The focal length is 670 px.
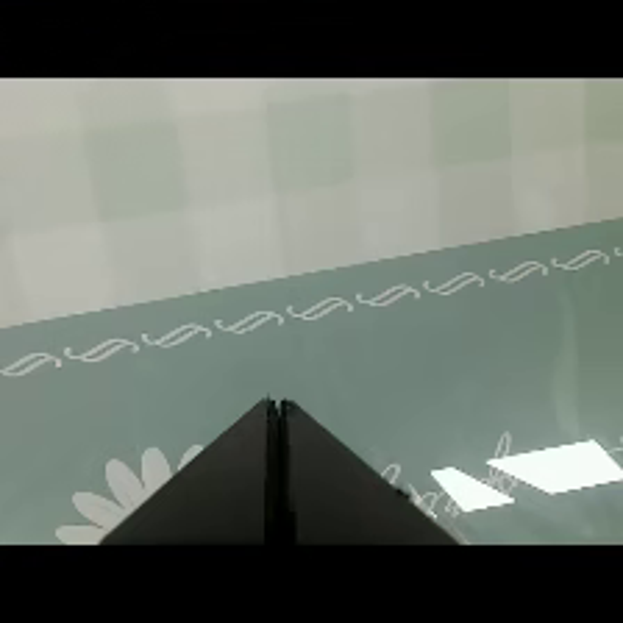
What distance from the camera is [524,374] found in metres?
0.355

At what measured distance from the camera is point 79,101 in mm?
278

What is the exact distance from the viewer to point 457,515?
1.212 ft

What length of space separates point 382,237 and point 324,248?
29 millimetres

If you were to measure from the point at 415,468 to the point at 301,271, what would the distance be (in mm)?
126

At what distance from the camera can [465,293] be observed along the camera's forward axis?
0.337 m

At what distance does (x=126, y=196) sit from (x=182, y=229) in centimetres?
2.8

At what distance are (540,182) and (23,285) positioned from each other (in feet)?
0.817

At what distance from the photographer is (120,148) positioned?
0.287 meters

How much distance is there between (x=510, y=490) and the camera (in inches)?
14.65

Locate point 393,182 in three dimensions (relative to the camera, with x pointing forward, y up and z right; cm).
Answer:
(31.5, 6.6, 4.9)

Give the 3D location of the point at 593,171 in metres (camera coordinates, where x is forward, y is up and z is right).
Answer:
(0.333, 0.076, 0.151)

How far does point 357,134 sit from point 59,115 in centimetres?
12.9

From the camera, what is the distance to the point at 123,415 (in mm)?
318

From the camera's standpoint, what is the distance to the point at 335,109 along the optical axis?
0.985 feet

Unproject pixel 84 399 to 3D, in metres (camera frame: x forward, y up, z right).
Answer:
(0.312, -0.036, -0.096)

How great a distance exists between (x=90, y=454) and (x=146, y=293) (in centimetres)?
8.3

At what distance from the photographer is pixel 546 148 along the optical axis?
0.325 meters
